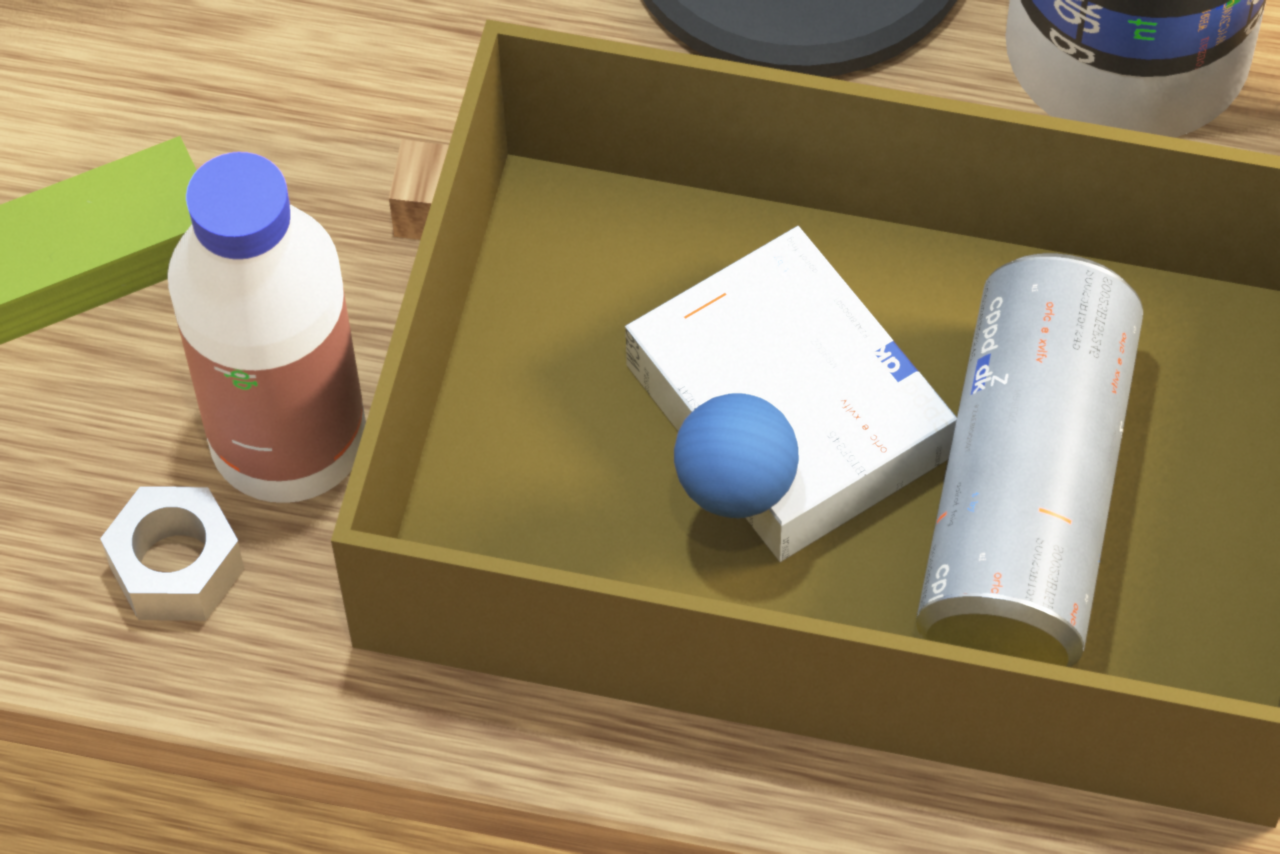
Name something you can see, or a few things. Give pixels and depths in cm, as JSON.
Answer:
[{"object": "box", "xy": [806, 371], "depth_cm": 113.8}, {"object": "nut", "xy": [157, 524], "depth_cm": 113.5}]

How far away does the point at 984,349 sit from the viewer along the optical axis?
112.2 cm

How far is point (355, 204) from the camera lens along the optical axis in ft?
3.964

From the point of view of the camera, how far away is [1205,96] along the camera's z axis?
1.201 meters

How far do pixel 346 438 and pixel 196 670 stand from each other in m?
0.090

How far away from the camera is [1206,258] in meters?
1.174

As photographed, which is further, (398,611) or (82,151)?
(82,151)

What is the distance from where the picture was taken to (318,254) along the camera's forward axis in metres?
1.065

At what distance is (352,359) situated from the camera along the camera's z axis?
1117 mm

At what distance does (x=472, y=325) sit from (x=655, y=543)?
0.105 m

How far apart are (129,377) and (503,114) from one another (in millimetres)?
156

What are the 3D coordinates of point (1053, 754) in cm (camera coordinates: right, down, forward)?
(12.8, 10.2, 107.7)

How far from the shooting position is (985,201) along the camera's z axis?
3.851 ft

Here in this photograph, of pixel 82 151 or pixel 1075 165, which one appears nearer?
pixel 1075 165

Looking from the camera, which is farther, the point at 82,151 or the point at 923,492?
the point at 82,151

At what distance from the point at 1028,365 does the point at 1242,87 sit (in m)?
0.180

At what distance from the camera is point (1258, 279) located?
1.178m

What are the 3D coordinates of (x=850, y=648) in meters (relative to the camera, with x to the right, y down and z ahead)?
(0.063, 0.067, 1.044)
